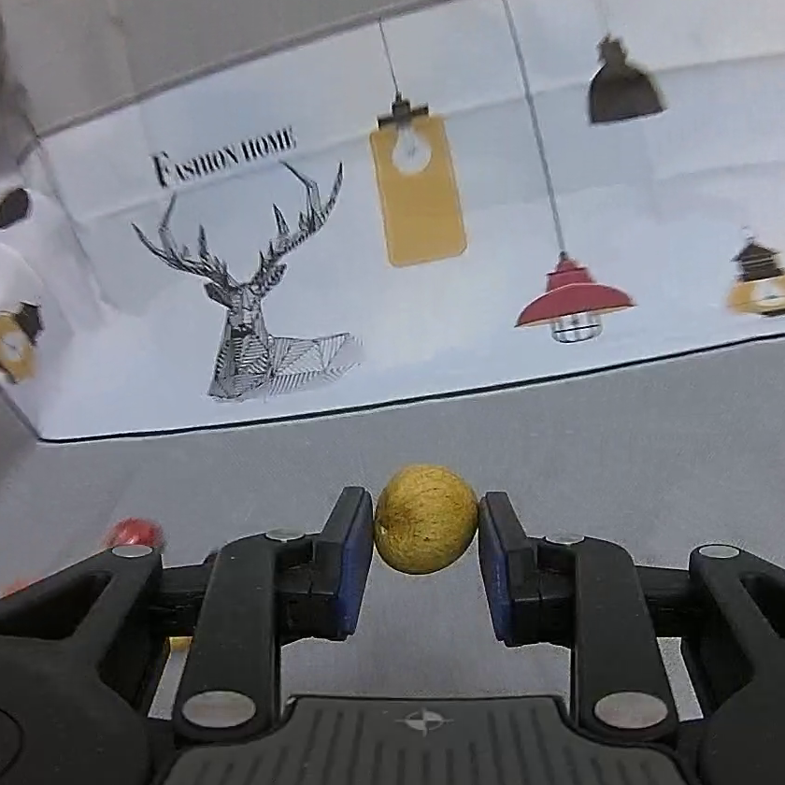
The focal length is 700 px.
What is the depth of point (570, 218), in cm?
49.5
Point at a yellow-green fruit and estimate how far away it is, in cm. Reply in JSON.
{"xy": [424, 511], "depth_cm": 13.9}
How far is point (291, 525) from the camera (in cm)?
39.0
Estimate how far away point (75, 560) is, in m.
0.399
